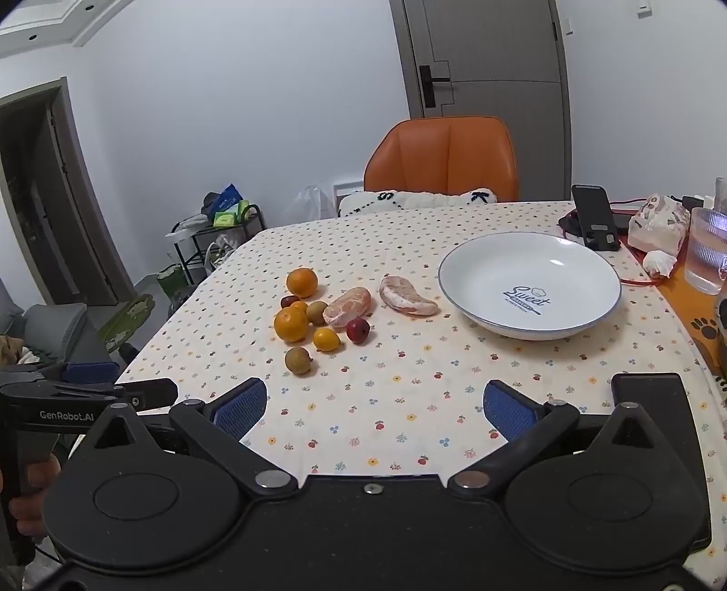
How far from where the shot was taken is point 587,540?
0.114 feet

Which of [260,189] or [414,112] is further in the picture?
[260,189]

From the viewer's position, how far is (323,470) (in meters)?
0.232

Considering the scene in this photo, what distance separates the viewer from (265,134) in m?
1.775

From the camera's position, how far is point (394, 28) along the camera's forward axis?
1.346 m

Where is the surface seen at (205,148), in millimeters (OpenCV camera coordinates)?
(-1098, -985, 1856)

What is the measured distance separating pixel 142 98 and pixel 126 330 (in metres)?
1.670

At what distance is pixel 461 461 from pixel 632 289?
0.311m

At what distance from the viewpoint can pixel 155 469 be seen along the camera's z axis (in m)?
0.051

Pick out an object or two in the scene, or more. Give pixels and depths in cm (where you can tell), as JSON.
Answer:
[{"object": "small yellow citrus", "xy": [326, 339], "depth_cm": 34.3}, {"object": "small red fruit", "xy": [358, 330], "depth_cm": 34.6}, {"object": "phone stand", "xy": [593, 218], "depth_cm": 43.7}, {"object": "glass", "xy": [705, 255]}]

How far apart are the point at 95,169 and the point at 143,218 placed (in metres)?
0.646

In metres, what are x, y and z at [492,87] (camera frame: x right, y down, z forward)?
(0.620, -1.114, 1.442)

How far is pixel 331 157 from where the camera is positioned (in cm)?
181.3

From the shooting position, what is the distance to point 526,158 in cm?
163.1

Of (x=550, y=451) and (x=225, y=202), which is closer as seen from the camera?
(x=550, y=451)

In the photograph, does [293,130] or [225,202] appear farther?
[225,202]

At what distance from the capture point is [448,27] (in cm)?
129.1

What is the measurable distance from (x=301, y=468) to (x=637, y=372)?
1.006ft
